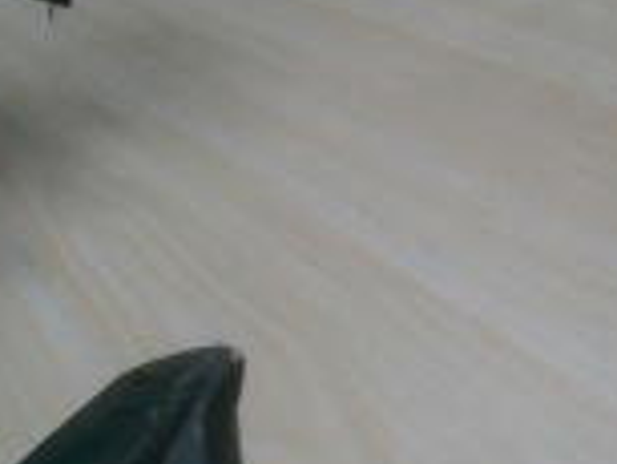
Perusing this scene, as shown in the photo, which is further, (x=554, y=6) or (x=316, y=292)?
(x=554, y=6)

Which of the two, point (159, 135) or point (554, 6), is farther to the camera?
point (159, 135)

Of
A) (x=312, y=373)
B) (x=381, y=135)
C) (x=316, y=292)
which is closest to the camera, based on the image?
(x=312, y=373)

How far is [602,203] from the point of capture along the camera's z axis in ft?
0.708

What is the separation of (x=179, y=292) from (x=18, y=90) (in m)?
0.189

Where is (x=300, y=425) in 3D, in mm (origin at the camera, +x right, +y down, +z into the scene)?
(-1, 44, 201)

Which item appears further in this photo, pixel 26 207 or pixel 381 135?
pixel 26 207

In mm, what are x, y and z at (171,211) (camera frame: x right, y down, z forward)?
(-41, -5, 292)

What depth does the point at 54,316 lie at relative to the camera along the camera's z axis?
0.273 m

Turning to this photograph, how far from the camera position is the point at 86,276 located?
283mm

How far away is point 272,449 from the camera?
19.9 centimetres

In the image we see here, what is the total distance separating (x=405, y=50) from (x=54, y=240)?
13.2 cm

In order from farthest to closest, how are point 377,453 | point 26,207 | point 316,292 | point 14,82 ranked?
point 14,82 → point 26,207 → point 316,292 → point 377,453

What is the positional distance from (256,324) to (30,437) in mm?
63

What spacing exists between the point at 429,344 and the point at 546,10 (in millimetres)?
148

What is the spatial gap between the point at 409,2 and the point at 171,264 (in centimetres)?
14.2

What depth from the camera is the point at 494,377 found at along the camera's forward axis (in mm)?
188

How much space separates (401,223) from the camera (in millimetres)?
242

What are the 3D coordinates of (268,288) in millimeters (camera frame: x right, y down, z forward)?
(-10, 16, 243)

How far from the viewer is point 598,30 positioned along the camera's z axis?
0.276 metres

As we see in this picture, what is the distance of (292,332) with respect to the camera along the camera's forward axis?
22.6 centimetres

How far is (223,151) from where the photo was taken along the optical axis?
30.8cm

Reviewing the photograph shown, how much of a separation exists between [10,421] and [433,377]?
0.383 feet
